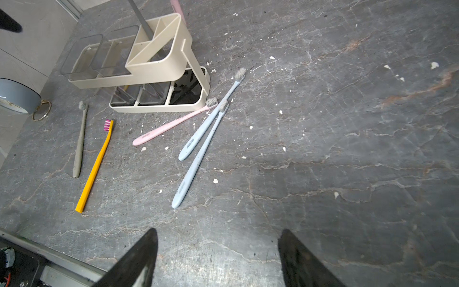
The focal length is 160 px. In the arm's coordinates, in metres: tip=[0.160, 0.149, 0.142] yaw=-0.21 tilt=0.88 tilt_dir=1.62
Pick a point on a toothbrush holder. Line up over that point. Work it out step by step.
Toothbrush holder: at (159, 71)
Where the gripper would land: (251, 222)
Error right in the image: about -0.097 m
Error up in the image: about 0.172 m
Image right, in the arm's axes = (cos(yaw), sin(yaw)) = (cos(-0.21), sin(-0.21)) = (0.978, -0.208)
Image up, in the arm's axes = (-sin(yaw), cos(yaw)) = (0.208, 0.978)
Move = error right * image right + error up * image up = -0.097 * (0.978, -0.208) + 0.172 * (0.208, 0.978) = (-0.059, 0.188) m
Goal = tip + move = (0.160, 0.149) + (-0.059, 0.188) = (0.101, 0.337) m
Distance to move = sqrt((-0.059)^2 + 0.188^2) = 0.197 m
Already lined up (within 0.02 m)? 0.197 >= 0.02, so no
